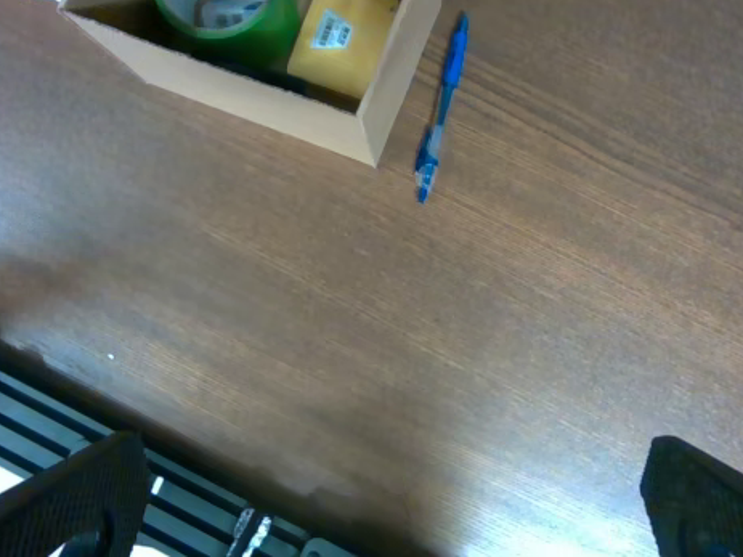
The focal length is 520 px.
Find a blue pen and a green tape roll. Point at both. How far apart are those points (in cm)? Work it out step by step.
Blue pen: at (426, 169), depth ~ 37.9 cm
Green tape roll: at (254, 42), depth ~ 36.1 cm
Gap across the image ~ 14.8 cm
Depth gap = 37.9 - 36.1 = 1.8 cm
Distance = sqrt(gap across the image**2 + depth gap**2) = sqrt(14.8**2 + 1.8**2) = 14.9 cm
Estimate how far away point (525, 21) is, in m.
0.390
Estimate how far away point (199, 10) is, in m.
0.369
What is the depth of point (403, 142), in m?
0.387
